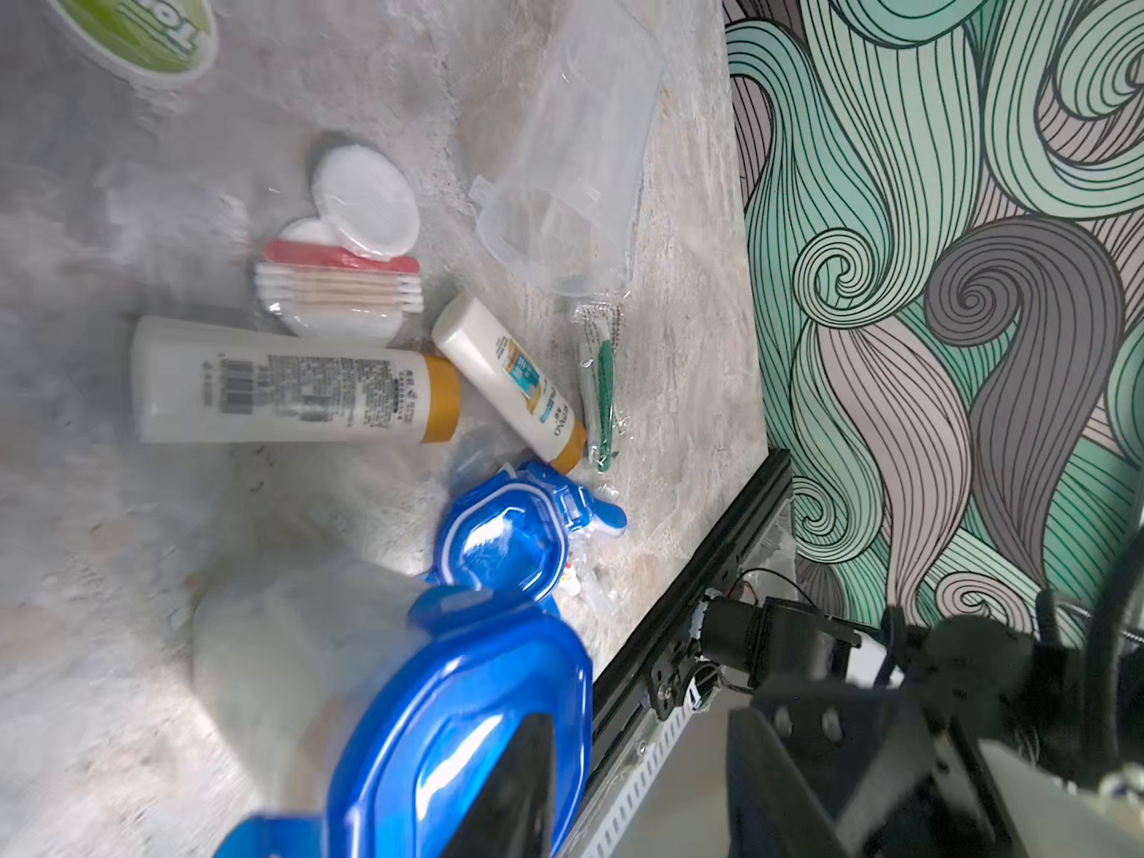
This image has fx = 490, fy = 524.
- How wide is the white bottle from the gripper's point of view? Reply in plain English.
- The real-world width of the white bottle is close to 1.5in.
- What distance separates the white bottle from the camera? Reply in plain English.
- In this image, the depth of the white bottle is roughly 7.5in.
- Taking depth into account, what's the distance between the blue lid at [463, 744] and the white bottle at [282, 392]? Reply in plain English.
- In the real scene, the blue lid and the white bottle are separated by 5.7in, point to point.
